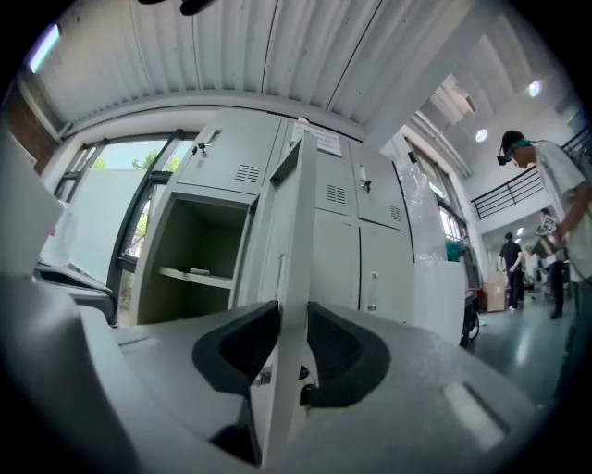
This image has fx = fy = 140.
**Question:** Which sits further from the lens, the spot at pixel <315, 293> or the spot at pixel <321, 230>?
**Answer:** The farther one is the spot at pixel <321, 230>.

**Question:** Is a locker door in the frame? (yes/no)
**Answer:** Yes

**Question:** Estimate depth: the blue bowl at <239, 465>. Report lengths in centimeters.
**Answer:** I can't see the blue bowl here.

